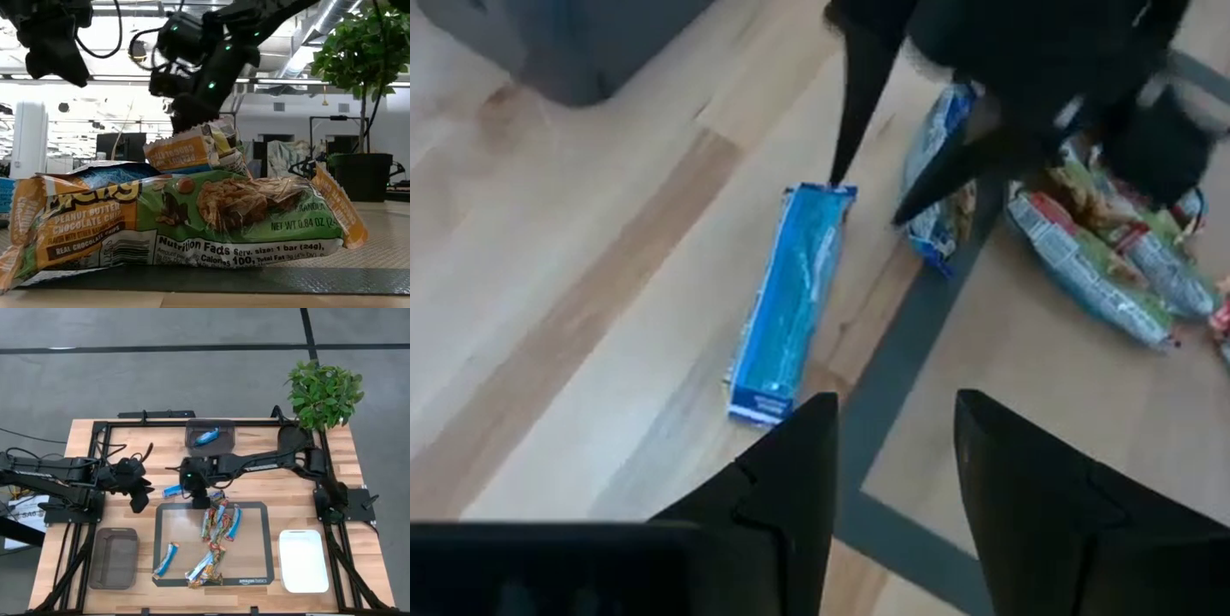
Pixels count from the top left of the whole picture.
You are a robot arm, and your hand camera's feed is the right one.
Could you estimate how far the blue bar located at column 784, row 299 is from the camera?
27.5cm
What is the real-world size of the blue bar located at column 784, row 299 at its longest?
12.8cm
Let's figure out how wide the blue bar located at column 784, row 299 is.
3.3cm
